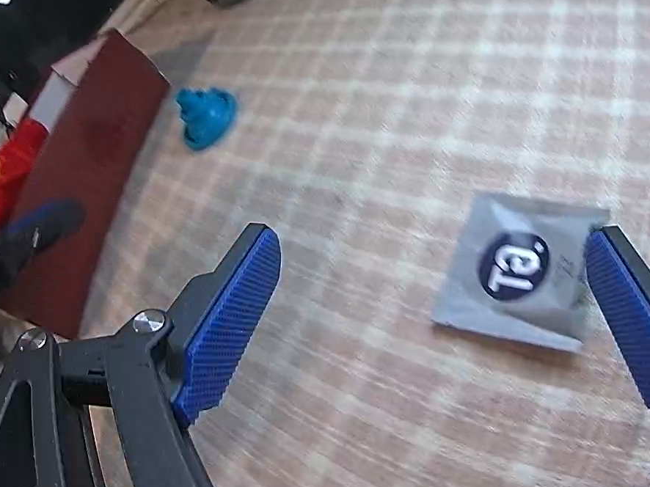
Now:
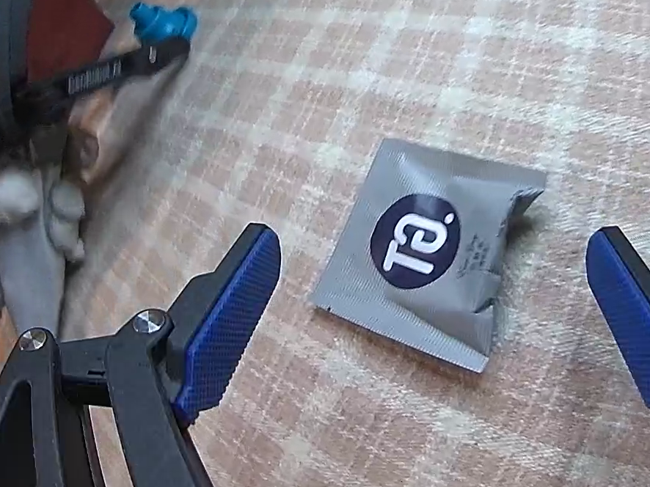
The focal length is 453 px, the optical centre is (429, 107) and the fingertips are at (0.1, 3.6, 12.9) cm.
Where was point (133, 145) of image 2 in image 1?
[221, 202]
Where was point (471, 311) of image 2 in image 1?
[565, 310]
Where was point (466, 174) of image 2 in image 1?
[549, 214]
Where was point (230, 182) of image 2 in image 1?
[337, 232]
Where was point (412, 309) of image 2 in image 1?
[517, 314]
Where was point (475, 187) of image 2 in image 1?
[557, 223]
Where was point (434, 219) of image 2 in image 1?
[527, 249]
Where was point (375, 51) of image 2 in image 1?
[458, 121]
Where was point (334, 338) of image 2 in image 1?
[451, 346]
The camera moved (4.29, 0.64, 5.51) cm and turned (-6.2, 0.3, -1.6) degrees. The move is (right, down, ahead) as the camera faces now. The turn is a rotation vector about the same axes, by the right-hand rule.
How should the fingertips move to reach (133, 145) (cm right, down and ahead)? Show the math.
Match in image 1: (221, 202)
Lens distortion: too large to triangulate
Depth by eye: about 26.7 cm
Right of the camera: about -20.8 cm
Down from the camera: about 2.7 cm
Offset = (right, down, depth) - fingertips = (-20.8, 2.7, 26.7) - (0.1, 3.6, 12.9) = (-20.9, -0.9, 13.8) cm
Between the fingers? no
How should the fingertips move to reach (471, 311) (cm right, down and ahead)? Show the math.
Match in image 1: (565, 310)
Lens distortion: too large to triangulate
Depth by eye: about 12.9 cm
Right of the camera: about 1.3 cm
Down from the camera: about 6.3 cm
Offset = (right, down, depth) - fingertips = (1.3, 6.3, 12.9) - (0.1, 3.6, 12.9) = (1.2, 2.7, 0.0) cm
Between the fingers? no
